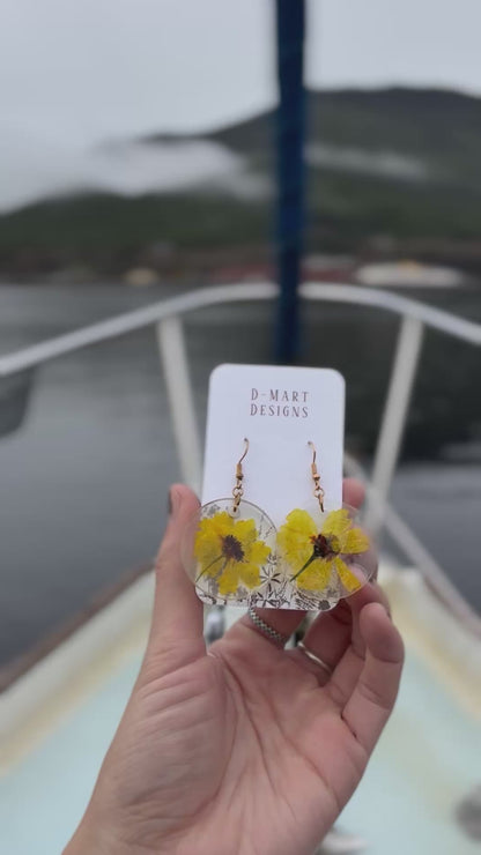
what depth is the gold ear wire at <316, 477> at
0.381m
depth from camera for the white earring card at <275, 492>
0.382m
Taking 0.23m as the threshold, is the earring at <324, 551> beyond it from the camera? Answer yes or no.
yes
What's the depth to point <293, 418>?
0.389m
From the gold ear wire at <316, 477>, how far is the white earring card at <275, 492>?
0.016m
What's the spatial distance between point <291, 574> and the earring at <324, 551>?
0.014m
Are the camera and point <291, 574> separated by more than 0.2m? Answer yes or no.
yes
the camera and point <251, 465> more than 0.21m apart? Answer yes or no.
yes
